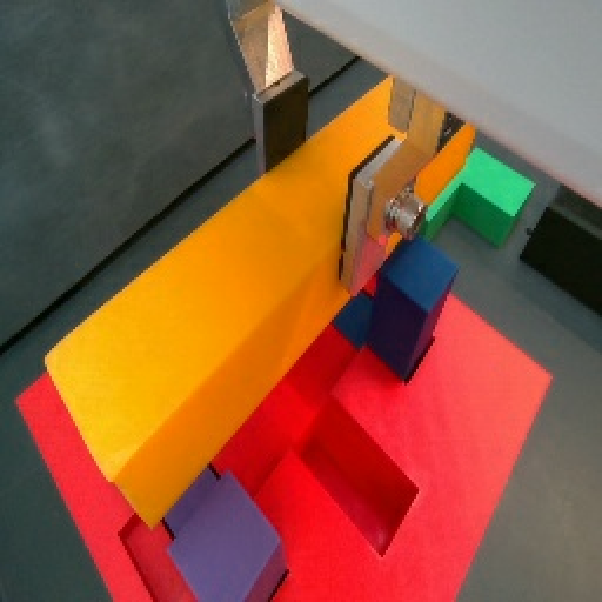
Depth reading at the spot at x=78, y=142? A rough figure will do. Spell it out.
Thirty-two centimetres.
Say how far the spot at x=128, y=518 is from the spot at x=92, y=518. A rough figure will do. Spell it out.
Two centimetres.
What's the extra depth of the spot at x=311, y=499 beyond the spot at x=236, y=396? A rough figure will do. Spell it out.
Eight centimetres.
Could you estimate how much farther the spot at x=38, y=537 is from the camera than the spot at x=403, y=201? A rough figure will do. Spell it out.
Thirteen centimetres.
